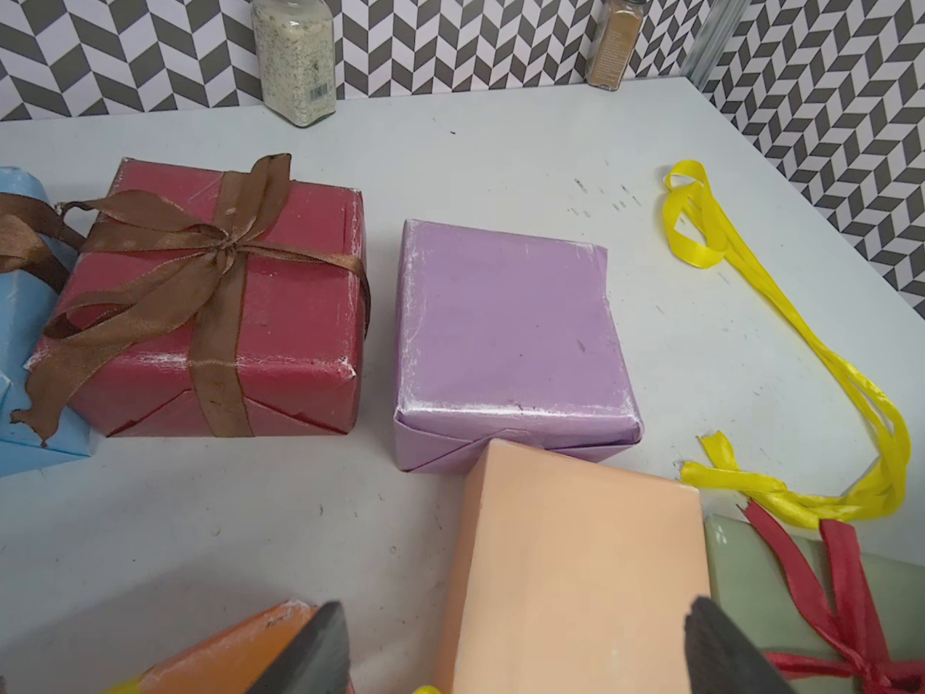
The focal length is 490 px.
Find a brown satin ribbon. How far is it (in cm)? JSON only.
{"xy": [195, 285], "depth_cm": 24.6}
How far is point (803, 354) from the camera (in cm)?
46.7
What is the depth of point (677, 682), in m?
0.223
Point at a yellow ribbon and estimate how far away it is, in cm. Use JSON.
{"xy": [873, 498], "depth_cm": 38.4}
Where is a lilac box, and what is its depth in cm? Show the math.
Position in the image: (510, 358)
Edges: (397, 345), (621, 352)
Size in pixels = √((621 − 397)² + (352 − 345)²) = 224 px
Real size ≈ 13.5 cm
Depth = focal length × real size ÷ size in pixels = 490 × 13.5 ÷ 224 = 29.5 cm
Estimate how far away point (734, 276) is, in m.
0.508
